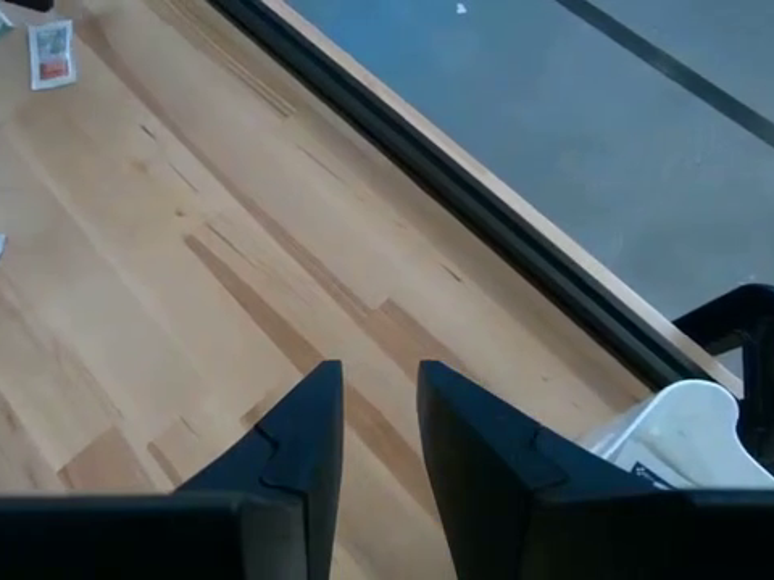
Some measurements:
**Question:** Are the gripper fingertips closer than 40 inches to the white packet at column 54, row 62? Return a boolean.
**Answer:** True

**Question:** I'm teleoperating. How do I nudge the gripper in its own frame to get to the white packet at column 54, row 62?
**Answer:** Left 8.9 inches, up 3.1 inches, forward 13.0 inches

